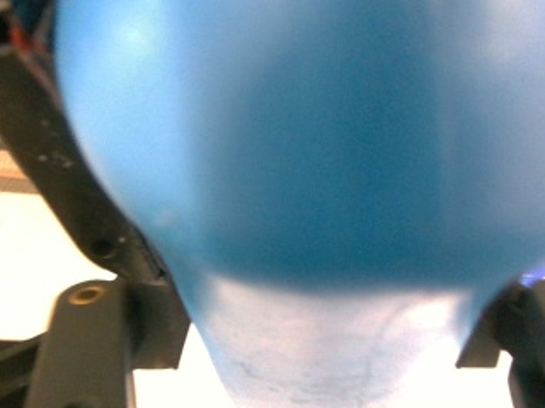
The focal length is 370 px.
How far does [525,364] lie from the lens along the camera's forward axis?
7.1cm

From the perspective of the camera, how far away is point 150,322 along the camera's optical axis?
7.4 cm

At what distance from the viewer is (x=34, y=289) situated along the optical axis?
1036 mm

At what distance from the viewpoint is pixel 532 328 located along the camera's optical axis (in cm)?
6.7

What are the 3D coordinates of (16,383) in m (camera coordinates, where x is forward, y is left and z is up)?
(0.059, 0.042, -0.029)

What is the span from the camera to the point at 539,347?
0.212ft

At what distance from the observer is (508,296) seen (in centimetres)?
7.6

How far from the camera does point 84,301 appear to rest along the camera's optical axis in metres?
0.07

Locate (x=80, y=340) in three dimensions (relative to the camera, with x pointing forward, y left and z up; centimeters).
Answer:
(5.7, 3.0, -2.2)

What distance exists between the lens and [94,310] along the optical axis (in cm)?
6.4

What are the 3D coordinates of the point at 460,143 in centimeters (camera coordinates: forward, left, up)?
(4.3, -2.2, 0.7)

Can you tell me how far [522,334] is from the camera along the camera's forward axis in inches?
2.91
